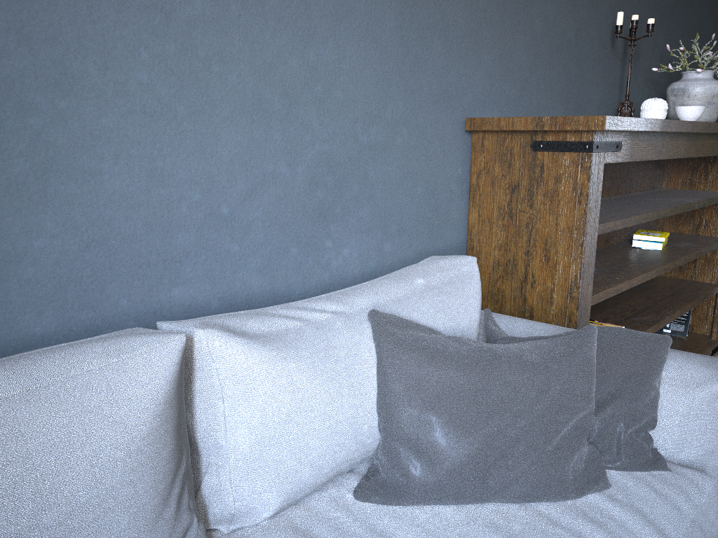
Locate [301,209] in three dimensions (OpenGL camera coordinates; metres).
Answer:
(-0.14, 0.18, -1.56)

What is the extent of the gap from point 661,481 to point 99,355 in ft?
3.72

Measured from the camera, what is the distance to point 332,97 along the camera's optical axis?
157 cm

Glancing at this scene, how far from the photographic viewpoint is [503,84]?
214cm

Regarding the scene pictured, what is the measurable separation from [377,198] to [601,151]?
2.16 feet

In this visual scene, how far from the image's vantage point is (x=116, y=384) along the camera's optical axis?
3.03ft

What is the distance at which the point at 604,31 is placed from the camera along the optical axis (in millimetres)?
2633

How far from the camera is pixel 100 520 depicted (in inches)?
34.0

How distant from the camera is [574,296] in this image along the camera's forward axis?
6.09ft

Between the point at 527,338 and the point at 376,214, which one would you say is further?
the point at 376,214

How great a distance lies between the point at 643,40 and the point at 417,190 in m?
1.81

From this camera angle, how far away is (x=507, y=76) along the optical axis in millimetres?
2147

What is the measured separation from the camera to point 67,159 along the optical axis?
113 cm

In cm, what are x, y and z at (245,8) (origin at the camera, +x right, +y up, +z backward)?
(-25, 59, -135)

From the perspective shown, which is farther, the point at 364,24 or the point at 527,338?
the point at 364,24

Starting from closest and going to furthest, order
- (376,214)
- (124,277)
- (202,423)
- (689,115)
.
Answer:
(202,423), (124,277), (376,214), (689,115)

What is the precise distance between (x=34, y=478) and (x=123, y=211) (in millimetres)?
573

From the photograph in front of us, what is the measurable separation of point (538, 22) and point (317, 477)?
1.83m

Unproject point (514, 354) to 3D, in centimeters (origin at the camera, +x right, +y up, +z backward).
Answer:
(31, -15, -125)

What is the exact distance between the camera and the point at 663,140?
7.05 ft

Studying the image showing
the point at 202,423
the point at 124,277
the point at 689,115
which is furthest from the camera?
the point at 689,115

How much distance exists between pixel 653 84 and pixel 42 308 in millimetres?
3055

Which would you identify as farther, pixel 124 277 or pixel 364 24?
pixel 364 24
